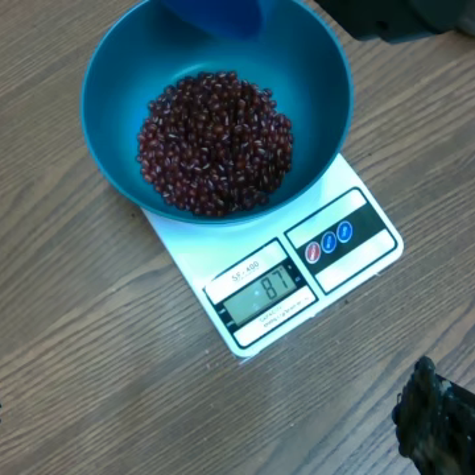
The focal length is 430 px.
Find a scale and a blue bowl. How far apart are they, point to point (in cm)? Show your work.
Scale: pixel (272, 265), depth ~ 31.8 cm
Blue bowl: pixel (155, 50), depth ~ 30.9 cm
Gap in the image plane ~ 17.8 cm
Depth gap = 31.8 - 30.9 = 0.9 cm
Distance = sqrt(gap in the image plane**2 + depth gap**2) = sqrt(17.8**2 + 0.9**2) = 17.8 cm
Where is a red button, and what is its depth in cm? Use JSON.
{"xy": [313, 250], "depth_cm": 31.9}
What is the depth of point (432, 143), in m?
0.35
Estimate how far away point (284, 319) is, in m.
0.31
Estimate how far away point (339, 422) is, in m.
0.31
